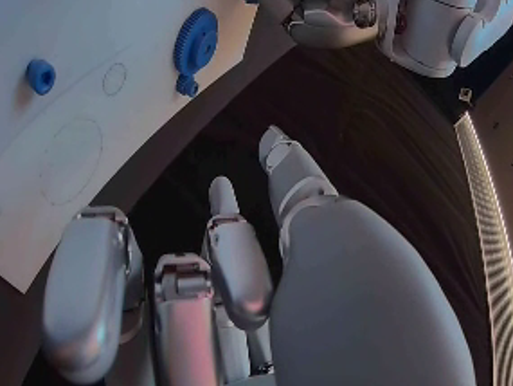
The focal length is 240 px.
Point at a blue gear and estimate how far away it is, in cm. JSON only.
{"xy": [197, 36], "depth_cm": 19.9}
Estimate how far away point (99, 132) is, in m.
0.158
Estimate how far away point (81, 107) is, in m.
0.126
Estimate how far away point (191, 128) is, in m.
0.345
